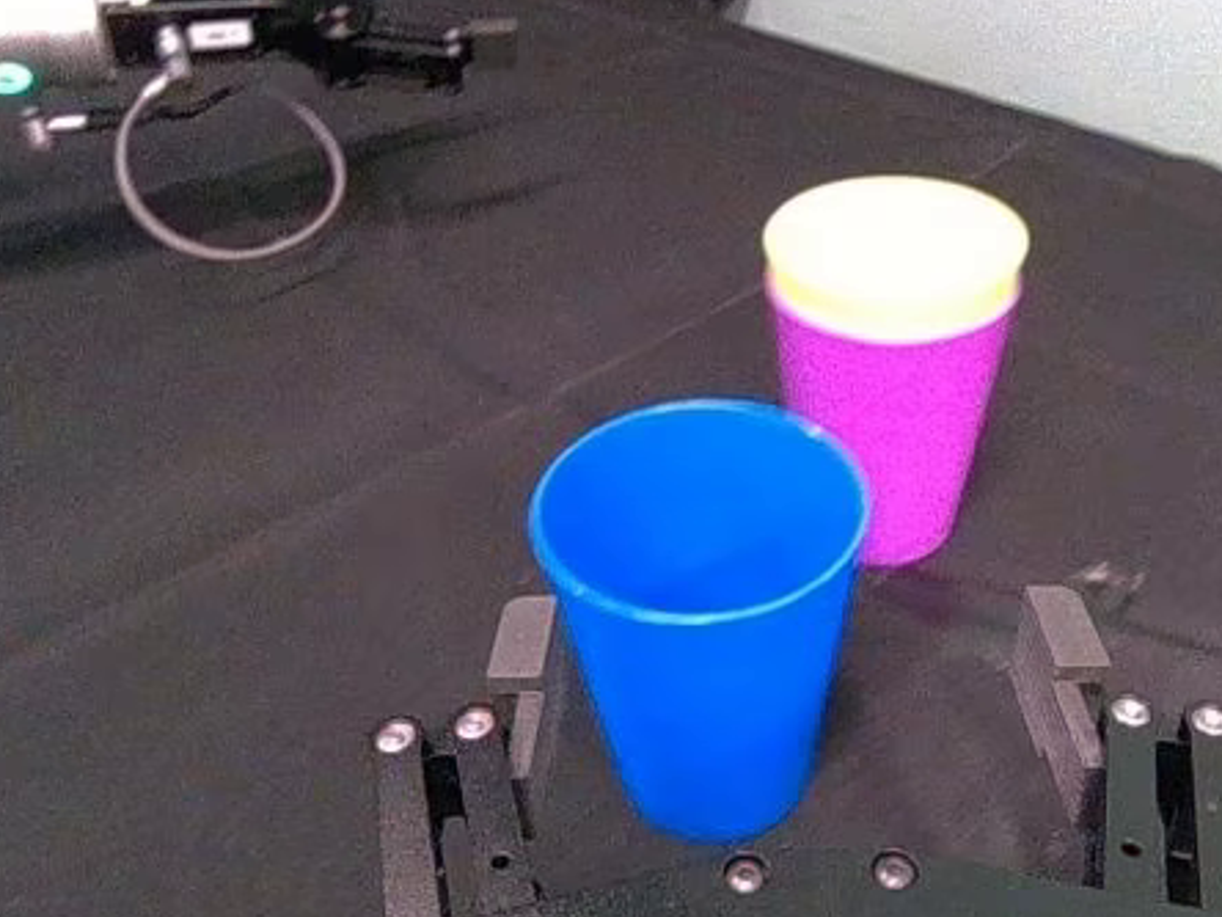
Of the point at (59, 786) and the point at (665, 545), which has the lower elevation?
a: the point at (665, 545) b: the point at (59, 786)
b
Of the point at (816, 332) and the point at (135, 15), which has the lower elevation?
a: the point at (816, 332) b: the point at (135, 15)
a
